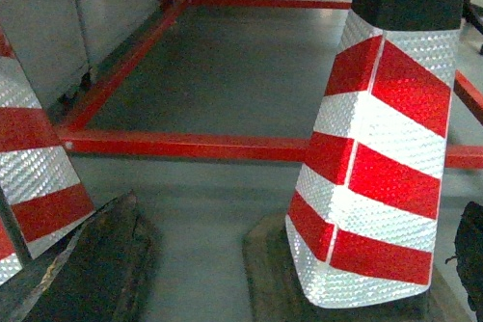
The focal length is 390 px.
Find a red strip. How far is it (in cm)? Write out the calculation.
Pixel: (383, 179)
Edge pixels: (387, 203), (404, 165)
Apparent span = sqrt((404 - 387)^2 + (203 - 165)^2) = 42 px
Actual span: about 5.8 cm
Depth = focal length * actual span / apparent span = 390 * 5.8 / 42 = 53.9 cm
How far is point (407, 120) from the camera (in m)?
0.477
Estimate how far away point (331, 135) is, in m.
0.535
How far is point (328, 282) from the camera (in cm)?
57.4
